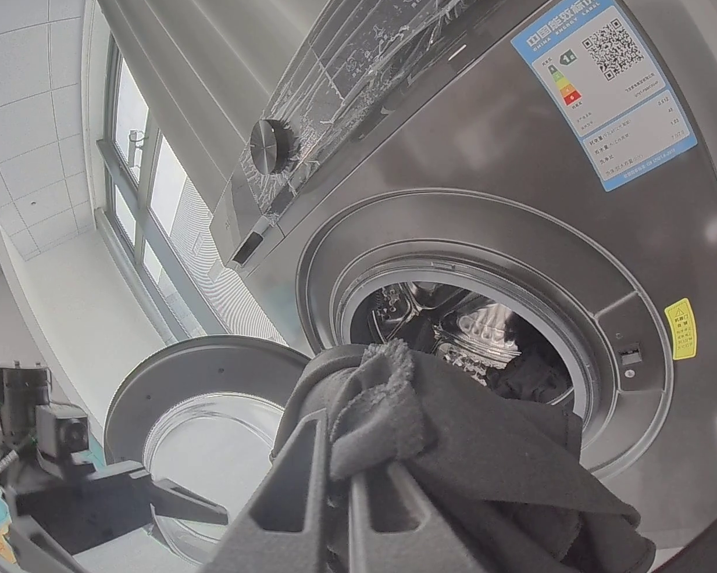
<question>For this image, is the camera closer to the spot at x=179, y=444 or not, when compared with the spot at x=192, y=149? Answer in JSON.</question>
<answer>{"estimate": true}</answer>
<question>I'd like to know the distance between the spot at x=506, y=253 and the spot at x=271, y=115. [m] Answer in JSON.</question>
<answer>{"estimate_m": 0.261}</answer>
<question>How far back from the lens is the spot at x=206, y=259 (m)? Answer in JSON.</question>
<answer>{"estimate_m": 2.187}</answer>
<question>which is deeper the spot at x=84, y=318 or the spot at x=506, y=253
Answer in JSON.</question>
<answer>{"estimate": "spot at x=84, y=318"}</answer>
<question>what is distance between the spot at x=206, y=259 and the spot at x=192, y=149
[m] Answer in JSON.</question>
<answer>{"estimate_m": 1.325}</answer>
